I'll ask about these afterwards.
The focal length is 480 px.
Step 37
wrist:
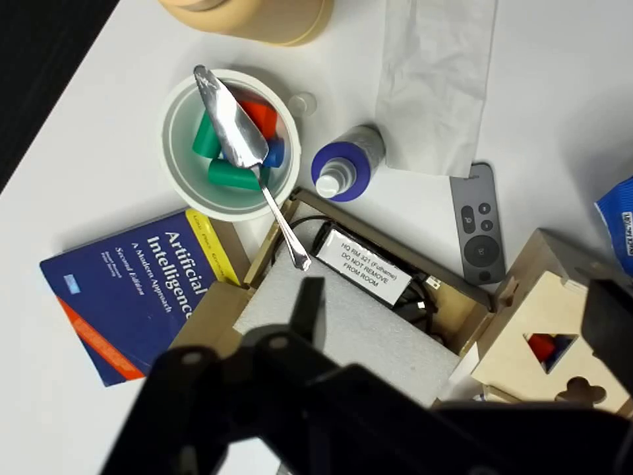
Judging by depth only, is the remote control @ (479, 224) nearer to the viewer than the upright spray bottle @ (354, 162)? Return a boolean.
false
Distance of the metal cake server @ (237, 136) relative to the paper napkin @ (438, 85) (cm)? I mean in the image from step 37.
about 21.0cm
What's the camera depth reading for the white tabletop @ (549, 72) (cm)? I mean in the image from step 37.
about 46.0cm
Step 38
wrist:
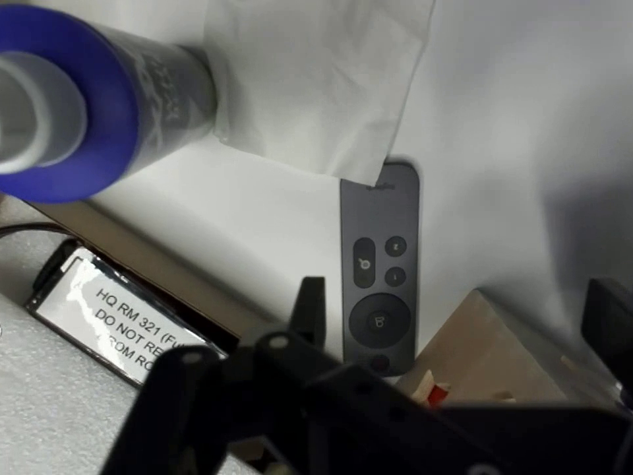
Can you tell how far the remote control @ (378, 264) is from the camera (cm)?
about 28.8cm
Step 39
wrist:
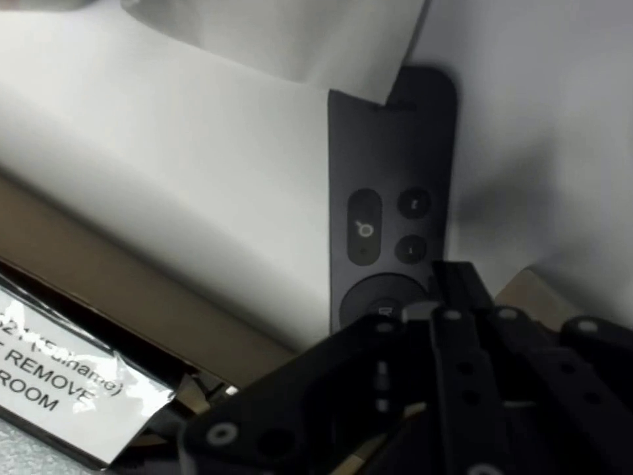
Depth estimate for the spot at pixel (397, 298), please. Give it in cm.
about 20.0cm
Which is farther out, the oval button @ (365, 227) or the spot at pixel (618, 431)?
the oval button @ (365, 227)
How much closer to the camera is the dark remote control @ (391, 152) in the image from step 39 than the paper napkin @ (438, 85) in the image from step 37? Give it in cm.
31.4cm
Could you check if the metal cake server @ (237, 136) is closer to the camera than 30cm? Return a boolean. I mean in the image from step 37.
false
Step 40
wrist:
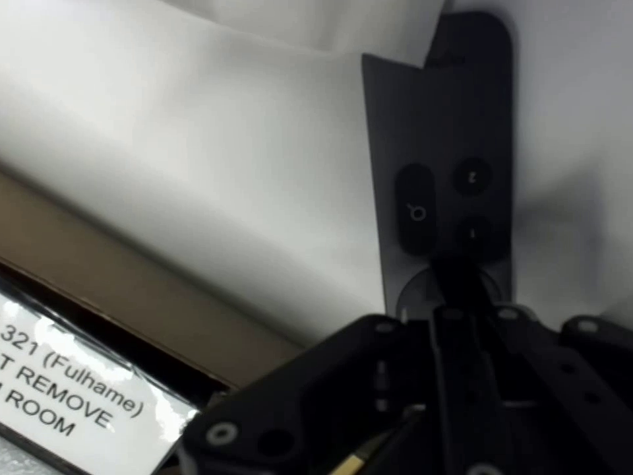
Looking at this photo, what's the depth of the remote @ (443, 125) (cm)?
about 14.9cm
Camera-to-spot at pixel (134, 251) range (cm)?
about 17.5cm
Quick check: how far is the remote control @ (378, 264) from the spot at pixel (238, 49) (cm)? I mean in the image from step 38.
about 14.1cm
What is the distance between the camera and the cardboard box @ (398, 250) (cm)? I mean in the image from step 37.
about 53.6cm
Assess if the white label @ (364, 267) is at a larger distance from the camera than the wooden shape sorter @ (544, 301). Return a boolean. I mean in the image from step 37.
true
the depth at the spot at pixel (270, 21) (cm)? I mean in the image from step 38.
about 25.0cm
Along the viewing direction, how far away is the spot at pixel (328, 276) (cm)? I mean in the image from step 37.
about 54.4cm
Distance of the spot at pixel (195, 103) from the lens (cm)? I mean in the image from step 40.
about 15.7cm
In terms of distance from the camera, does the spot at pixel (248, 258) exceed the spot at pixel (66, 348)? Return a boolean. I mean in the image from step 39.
true
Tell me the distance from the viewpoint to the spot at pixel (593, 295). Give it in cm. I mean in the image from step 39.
about 20.8cm
